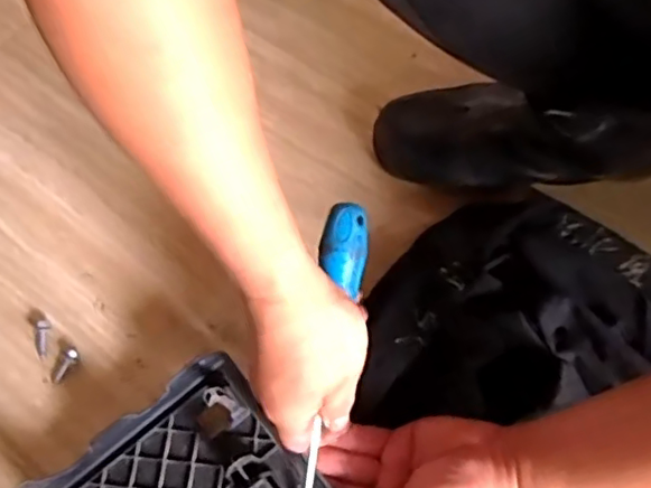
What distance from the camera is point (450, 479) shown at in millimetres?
380

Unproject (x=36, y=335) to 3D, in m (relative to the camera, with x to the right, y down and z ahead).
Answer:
(-0.222, 0.070, 0.501)

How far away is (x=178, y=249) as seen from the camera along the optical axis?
1.796 feet

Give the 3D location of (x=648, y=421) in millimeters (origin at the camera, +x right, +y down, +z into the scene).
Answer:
(156, 87, 336)

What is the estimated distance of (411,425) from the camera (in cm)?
43.8

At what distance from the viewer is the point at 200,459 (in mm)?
436

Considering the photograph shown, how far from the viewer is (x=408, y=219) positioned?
56.8cm

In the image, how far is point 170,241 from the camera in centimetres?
55.0

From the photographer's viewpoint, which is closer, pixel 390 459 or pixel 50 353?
pixel 390 459

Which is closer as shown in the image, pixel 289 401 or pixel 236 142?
pixel 236 142

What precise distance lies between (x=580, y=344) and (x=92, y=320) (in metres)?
0.360

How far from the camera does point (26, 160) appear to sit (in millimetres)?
584

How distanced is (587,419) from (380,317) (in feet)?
0.494

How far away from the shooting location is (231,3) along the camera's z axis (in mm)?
300

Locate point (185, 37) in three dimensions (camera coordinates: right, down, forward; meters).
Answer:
(-0.061, -0.088, 0.288)

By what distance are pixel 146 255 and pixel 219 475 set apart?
7.68 inches

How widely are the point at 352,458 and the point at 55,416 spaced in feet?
0.706

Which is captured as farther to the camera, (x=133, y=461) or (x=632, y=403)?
(x=133, y=461)

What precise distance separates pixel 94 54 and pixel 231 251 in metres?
0.114

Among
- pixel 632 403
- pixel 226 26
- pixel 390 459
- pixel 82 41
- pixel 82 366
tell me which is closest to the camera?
pixel 82 41

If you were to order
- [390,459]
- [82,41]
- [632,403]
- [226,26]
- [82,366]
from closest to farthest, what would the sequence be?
[82,41] < [226,26] < [632,403] < [390,459] < [82,366]

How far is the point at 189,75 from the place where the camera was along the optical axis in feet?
0.966

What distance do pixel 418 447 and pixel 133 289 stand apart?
0.827 ft
